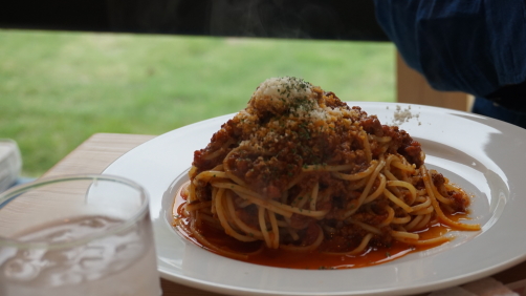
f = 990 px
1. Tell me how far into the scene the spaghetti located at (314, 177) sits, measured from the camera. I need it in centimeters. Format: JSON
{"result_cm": 59.0}
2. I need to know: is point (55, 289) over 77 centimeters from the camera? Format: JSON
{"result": false}
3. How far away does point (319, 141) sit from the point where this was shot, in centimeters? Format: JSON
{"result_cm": 58.4}
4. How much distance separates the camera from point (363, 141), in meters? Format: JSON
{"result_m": 0.613}
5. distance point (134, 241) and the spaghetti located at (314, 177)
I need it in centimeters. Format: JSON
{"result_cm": 20.0}
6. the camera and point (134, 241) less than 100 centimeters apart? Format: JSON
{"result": true}
